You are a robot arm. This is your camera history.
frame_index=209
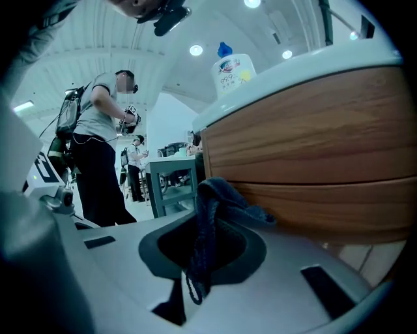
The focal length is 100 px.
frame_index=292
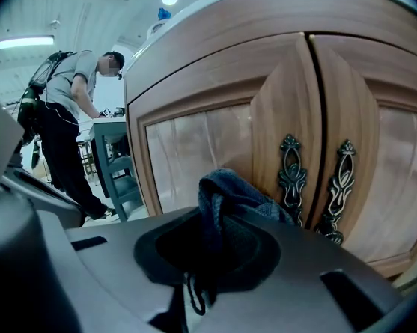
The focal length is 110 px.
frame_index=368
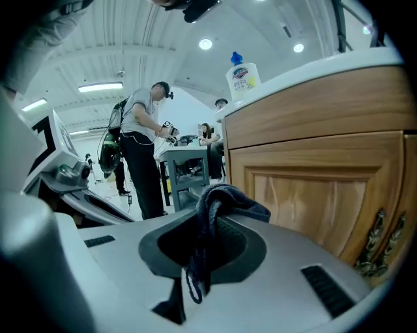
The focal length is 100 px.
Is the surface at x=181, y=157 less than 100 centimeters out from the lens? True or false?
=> true
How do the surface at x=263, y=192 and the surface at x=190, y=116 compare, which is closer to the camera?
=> the surface at x=263, y=192
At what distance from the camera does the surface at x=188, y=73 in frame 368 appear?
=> 349.6 centimeters
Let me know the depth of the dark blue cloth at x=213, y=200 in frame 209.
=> 9.5 centimeters
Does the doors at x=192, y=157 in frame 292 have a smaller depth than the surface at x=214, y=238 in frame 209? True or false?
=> false
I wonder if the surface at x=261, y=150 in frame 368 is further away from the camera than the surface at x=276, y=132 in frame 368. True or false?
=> true
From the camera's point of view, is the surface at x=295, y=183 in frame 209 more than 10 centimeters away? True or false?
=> false
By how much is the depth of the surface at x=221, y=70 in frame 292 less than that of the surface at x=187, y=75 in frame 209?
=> 331.9 centimeters
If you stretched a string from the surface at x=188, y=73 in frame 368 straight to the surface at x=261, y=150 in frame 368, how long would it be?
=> 538.1 centimeters
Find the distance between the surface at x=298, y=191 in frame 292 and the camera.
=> 7.1 centimeters
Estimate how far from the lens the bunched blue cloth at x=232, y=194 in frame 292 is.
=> 9.9 centimeters
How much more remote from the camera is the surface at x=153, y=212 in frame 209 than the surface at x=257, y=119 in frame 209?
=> 112.4 centimeters
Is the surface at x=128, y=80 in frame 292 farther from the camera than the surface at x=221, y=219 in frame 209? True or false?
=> true
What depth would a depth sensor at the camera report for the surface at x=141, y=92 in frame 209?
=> 212.8 centimeters
